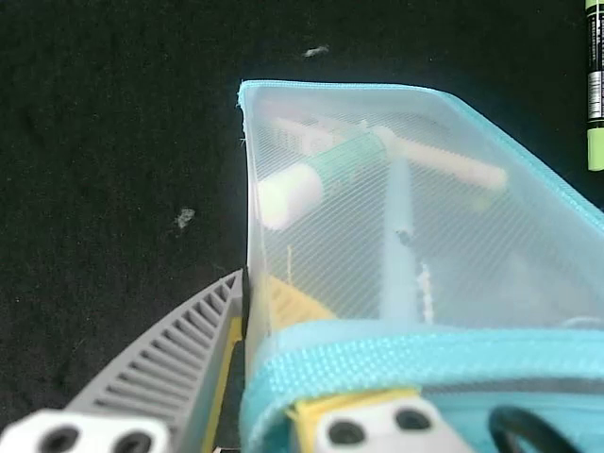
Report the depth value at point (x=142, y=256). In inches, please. The depth is 10.3 inches.
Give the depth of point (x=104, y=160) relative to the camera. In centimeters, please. Approximately 26.8 centimeters.
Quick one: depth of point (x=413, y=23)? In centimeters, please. Maybe 27.0 centimeters.
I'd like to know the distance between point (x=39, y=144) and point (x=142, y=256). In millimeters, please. Just about 98 millimeters.
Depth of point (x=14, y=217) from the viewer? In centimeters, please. Estimated at 26.8 centimeters.
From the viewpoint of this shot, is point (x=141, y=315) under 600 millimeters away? Yes
